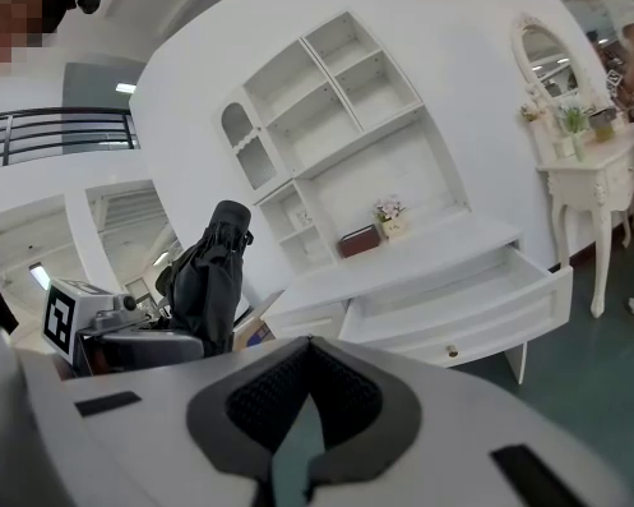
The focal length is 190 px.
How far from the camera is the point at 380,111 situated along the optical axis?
877 mm

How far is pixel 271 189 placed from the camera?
3.229 ft

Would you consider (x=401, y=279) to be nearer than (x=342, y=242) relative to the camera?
Yes

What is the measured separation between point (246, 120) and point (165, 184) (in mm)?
1375

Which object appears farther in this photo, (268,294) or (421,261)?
(268,294)

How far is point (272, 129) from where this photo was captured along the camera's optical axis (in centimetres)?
92.6

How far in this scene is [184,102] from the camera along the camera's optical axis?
48.92 inches

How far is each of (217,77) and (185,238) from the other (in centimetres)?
153.2

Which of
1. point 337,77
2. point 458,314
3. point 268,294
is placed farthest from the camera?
point 268,294

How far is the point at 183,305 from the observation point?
13.5 cm

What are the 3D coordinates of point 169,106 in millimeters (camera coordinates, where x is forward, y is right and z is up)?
(1315, -1465, 1440)

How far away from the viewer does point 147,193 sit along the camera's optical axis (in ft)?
6.594

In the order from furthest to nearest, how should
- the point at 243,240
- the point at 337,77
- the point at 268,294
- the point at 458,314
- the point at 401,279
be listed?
the point at 268,294 → the point at 337,77 → the point at 401,279 → the point at 458,314 → the point at 243,240

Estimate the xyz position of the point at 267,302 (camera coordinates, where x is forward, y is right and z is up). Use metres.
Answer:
(1.439, -0.381, -0.375)

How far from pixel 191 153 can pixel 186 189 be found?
0.341 metres

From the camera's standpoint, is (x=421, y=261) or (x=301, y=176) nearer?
(x=421, y=261)

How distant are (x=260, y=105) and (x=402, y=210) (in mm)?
1019

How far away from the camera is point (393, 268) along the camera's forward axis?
67.4cm

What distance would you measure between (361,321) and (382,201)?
2.001 feet

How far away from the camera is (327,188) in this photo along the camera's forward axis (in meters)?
1.124

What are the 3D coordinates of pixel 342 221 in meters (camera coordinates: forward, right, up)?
(1.162, 0.157, 0.195)

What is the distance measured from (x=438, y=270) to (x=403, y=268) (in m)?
0.123

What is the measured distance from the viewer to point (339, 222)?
116.9 cm
